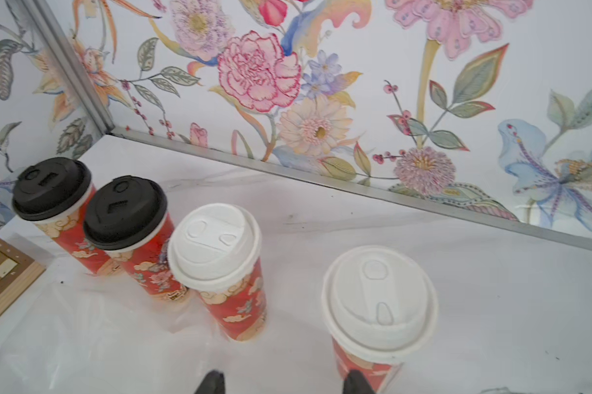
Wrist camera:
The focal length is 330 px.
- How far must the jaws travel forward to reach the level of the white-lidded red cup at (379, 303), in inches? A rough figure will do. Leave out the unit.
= 5
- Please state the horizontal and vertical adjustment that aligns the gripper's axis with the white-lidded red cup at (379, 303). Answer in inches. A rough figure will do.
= right: 3 / down: 3
